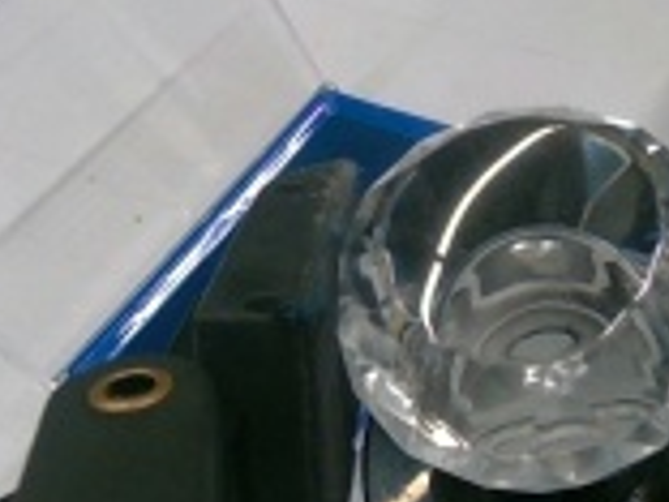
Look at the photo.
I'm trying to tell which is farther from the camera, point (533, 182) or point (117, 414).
Of point (533, 182) and point (117, 414), the more remote from the camera is point (533, 182).

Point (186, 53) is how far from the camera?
Relative to the camera, point (186, 53) sits at a depth of 30 cm.

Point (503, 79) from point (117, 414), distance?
From point (503, 79) to point (117, 414) it is 28 cm.

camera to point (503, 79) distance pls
Point (503, 79) sits 34 cm from the camera.

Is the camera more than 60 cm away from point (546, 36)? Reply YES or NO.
NO.

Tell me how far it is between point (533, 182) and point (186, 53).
Point (533, 182) and point (186, 53) sit about 22 cm from each other.

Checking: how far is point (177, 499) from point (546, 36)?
Point (546, 36) lies at a distance from point (177, 499) of about 31 cm.

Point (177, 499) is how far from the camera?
In camera coordinates, point (177, 499) has a depth of 7 cm.

